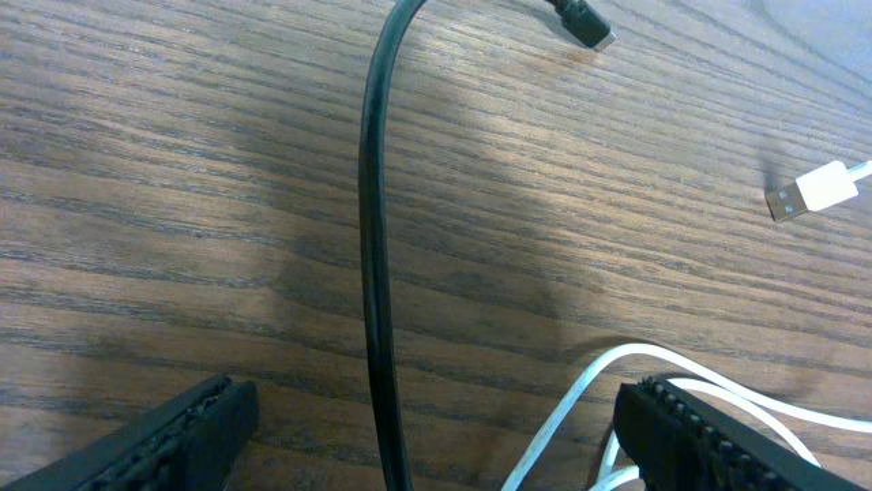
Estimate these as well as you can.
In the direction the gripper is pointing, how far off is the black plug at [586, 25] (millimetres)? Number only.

122

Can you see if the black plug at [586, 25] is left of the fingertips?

no

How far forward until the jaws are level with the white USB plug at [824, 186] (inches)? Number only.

4

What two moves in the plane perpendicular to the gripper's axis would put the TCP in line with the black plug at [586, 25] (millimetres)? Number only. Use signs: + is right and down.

(58, -74)

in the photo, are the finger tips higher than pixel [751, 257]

no

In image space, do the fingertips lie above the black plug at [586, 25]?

no

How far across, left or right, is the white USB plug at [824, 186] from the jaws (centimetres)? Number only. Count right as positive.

15

